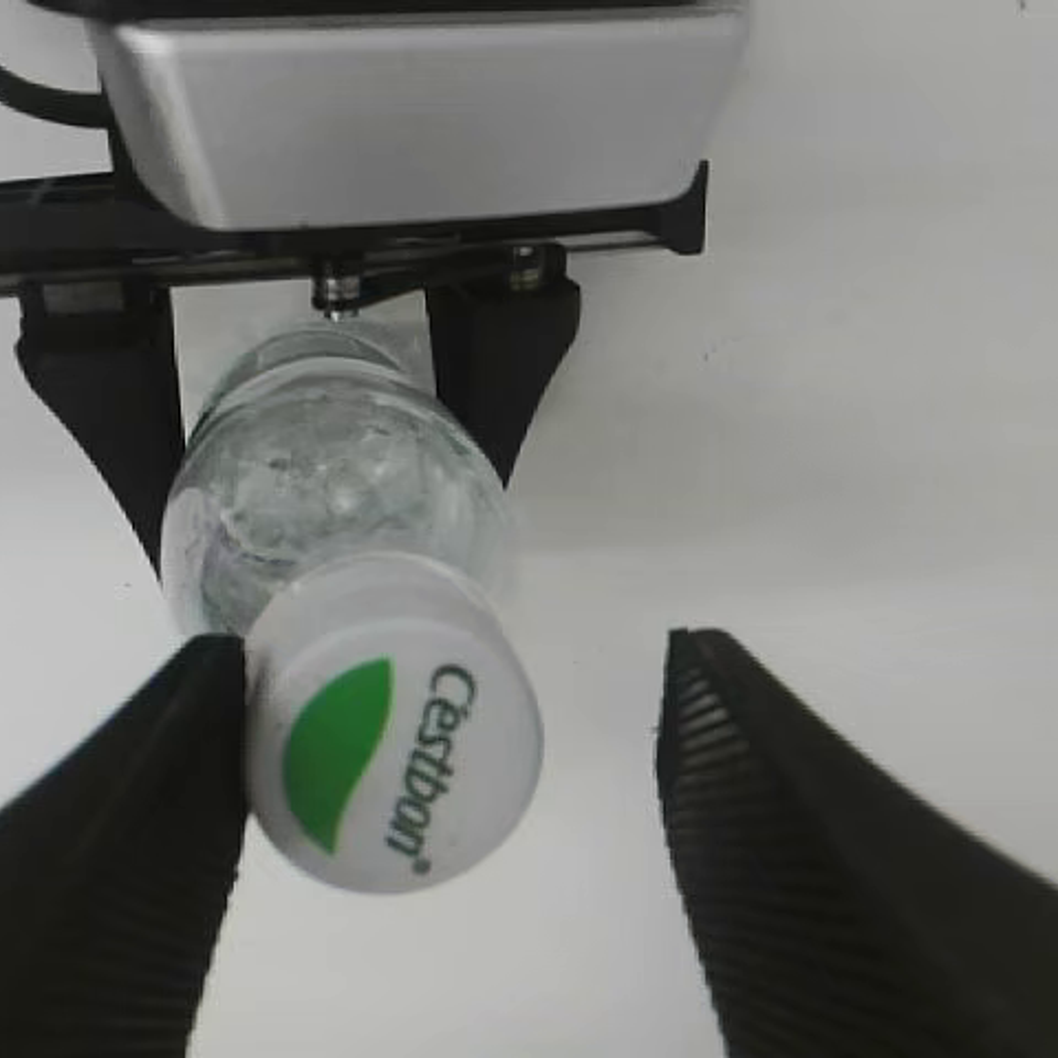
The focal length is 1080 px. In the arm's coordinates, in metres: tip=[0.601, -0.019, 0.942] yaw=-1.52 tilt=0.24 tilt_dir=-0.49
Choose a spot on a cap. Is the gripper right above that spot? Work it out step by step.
Cap: pixel (397, 737)
Where the gripper would land: (462, 714)
Gap right in the picture: about -0.009 m
Gap up in the picture: about 0.003 m
Picture right, in the arm's axes = (cos(yaw), sin(yaw)) = (cos(-1.52), sin(-1.52)) = (0.051, -0.999)
Picture up, in the arm's axes = (-sin(yaw), cos(yaw)) = (0.999, 0.051)
Move = gap right * picture right + gap up * picture up = -0.009 * (0.051, -0.999) + 0.003 * (0.999, 0.051) = (0.003, 0.009) m
Target = tip + move = (0.601, -0.019) + (0.003, 0.009) = (0.604, -0.010) m
Length of the move = sqrt(0.003^2 + 0.009^2) = 0.009 m
Lined up (within 0.02 m)? 0.009 < 0.02, so yes
